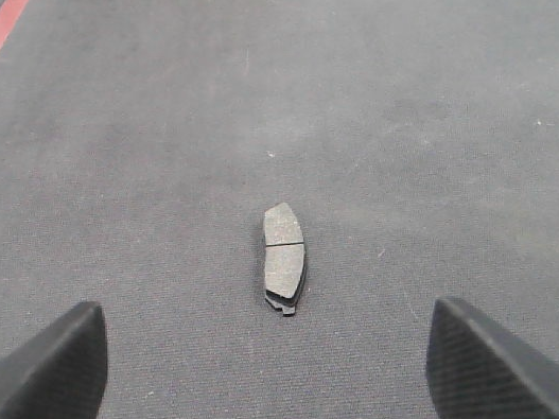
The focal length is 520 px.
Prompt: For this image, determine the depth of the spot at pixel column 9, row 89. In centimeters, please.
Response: around 65.1cm

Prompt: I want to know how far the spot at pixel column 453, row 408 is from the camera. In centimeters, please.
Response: around 11.0cm

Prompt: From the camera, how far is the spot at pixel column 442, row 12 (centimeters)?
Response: around 71.5cm

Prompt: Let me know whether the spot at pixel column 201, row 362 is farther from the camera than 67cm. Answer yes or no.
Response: no

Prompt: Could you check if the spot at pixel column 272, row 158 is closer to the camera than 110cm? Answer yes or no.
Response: yes

